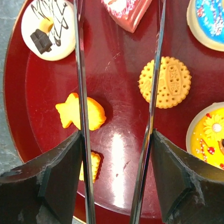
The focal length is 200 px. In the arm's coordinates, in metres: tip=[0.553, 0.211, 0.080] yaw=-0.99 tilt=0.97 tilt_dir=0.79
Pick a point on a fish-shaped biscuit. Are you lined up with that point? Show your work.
Fish-shaped biscuit: at (96, 114)
Going straight down, the gripper lands at: (134, 132)
Offset right in the picture ~ -0.035 m
Offset up in the picture ~ 0.018 m
Picture right, in the arm's axes = (cos(yaw), sin(yaw)) = (cos(-0.99), sin(-0.99)) = (0.549, -0.836)
Picture up, in the arm's axes = (-sin(yaw), cos(yaw)) = (0.836, 0.549)
Move = offset right * picture right + offset up * picture up = -0.035 * (0.549, -0.836) + 0.018 * (0.836, 0.549) = (-0.004, 0.039) m
New position = tip + move = (0.553, 0.211) + (-0.004, 0.039) = (0.549, 0.250) m
Length of the move = sqrt((-0.004)**2 + 0.039**2) = 0.039 m
Lined up (within 0.02 m)? 0.039 >= 0.02, so no
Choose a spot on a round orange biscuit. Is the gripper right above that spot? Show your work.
Round orange biscuit: at (165, 83)
Going straight down, the gripper lands at: (134, 132)
Offset right in the picture ~ 0.032 m
Offset up in the picture ~ 0.046 m
Picture right, in the arm's axes = (cos(yaw), sin(yaw)) = (cos(-0.99), sin(-0.99)) = (0.549, -0.836)
Picture up, in the arm's axes = (-sin(yaw), cos(yaw)) = (0.836, 0.549)
Move = offset right * picture right + offset up * picture up = 0.032 * (0.549, -0.836) + 0.046 * (0.836, 0.549) = (0.056, -0.001) m
New position = tip + move = (0.553, 0.211) + (0.056, -0.001) = (0.609, 0.210) m
Length of the move = sqrt(0.056**2 + (-0.001)**2) = 0.056 m
Lined up (within 0.02 m)? 0.056 >= 0.02, so no
